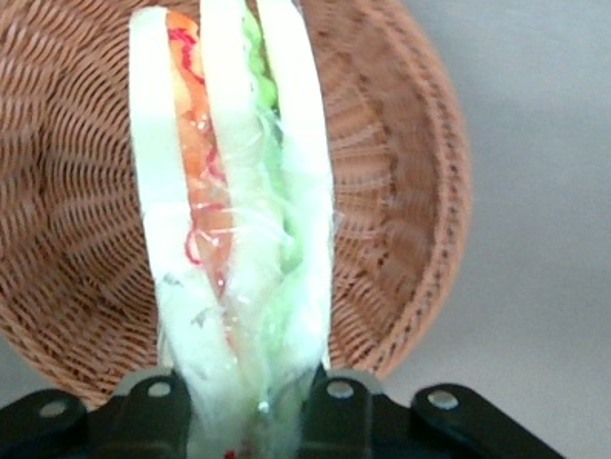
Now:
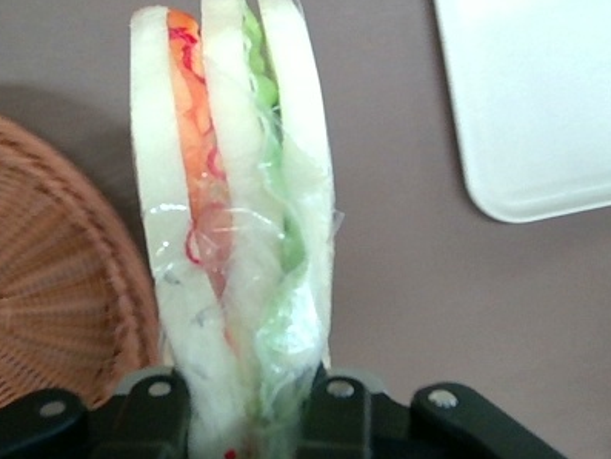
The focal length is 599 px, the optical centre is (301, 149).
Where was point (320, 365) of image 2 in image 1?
on the gripper
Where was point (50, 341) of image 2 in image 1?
hidden
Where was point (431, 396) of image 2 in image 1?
on the gripper
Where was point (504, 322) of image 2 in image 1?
out of view
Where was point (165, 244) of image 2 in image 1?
moved
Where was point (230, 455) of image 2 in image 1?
moved
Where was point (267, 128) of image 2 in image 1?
moved
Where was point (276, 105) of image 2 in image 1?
moved
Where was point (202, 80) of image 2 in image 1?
moved
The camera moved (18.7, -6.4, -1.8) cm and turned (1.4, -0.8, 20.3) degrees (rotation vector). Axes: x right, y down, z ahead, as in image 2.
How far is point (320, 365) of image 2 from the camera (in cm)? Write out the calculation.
Same point in image 1: it moves with the camera, so can't triangulate
Estimated depth ~ 12.6 cm
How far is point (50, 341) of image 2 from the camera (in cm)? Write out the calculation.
Same point in image 1: hidden, so can't triangulate
Estimated depth ~ 38.2 cm
